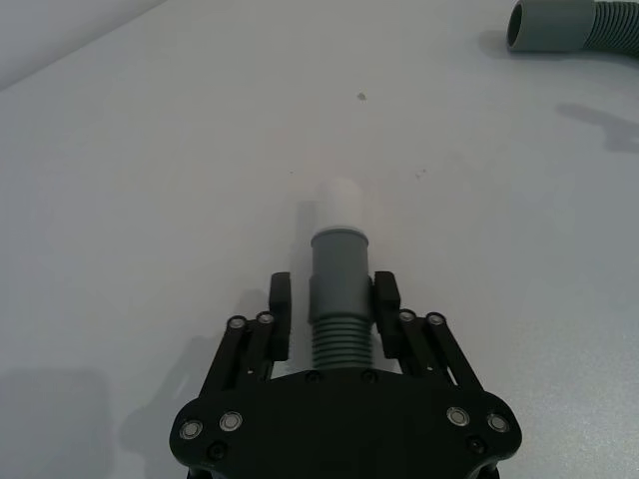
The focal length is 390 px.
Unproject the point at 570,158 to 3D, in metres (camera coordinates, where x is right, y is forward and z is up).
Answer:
(0.140, 0.217, 0.046)

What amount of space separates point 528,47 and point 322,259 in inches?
7.65

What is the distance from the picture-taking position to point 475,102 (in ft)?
0.797

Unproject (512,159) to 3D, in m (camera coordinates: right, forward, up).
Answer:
(0.109, 0.219, 0.046)

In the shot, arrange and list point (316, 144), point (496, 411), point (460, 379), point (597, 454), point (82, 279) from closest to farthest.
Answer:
point (496, 411) → point (460, 379) → point (597, 454) → point (82, 279) → point (316, 144)

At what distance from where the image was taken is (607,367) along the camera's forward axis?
0.533ft

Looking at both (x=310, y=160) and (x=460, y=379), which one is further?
(x=310, y=160)

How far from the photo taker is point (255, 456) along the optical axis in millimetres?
88

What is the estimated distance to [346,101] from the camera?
0.250 m

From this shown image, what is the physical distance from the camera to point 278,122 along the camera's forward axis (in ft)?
0.799

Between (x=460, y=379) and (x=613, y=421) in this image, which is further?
(x=613, y=421)

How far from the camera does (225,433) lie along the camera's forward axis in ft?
0.306

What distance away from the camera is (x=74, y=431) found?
160 mm

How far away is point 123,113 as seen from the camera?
0.253 meters

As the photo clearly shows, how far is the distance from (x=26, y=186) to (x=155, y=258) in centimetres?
9.9

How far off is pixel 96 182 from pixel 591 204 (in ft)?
0.889

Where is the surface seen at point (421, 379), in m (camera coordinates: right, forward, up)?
(0.029, 0.108, -0.038)

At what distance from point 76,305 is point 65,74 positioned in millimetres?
185

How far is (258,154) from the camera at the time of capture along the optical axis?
0.758 feet

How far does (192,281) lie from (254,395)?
0.101 meters

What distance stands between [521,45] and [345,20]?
0.127 m

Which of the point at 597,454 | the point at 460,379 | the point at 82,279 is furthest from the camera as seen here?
the point at 82,279

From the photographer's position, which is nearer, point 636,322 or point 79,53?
point 636,322
